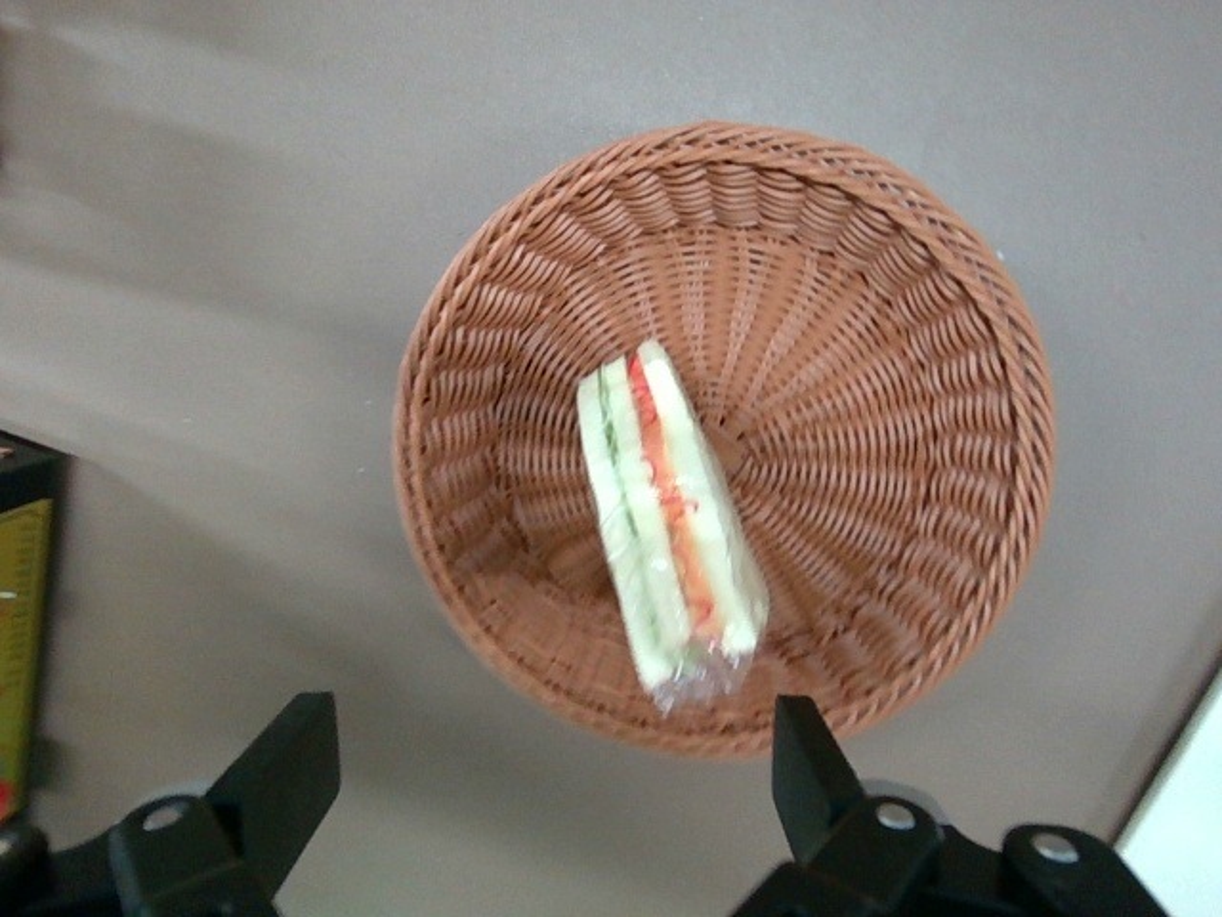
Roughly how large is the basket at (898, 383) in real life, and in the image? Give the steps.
Physical span ≈ 28.7 cm
Edge pixels: (398, 404), (1051, 477)
Apparent span = √((1051 − 398)² + (477 − 404)²) = 657 px
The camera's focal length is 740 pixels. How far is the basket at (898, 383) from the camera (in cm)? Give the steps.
Depth = focal length × physical span / apparent span = 740 × 28.7 / 657 = 32.3 cm
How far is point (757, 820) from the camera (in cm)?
44.0
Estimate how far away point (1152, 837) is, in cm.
41.1
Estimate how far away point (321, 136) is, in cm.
36.6
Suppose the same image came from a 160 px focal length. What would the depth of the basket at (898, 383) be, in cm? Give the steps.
Depth = focal length × physical span / apparent span = 160 × 28.7 / 657 = 7.0 cm
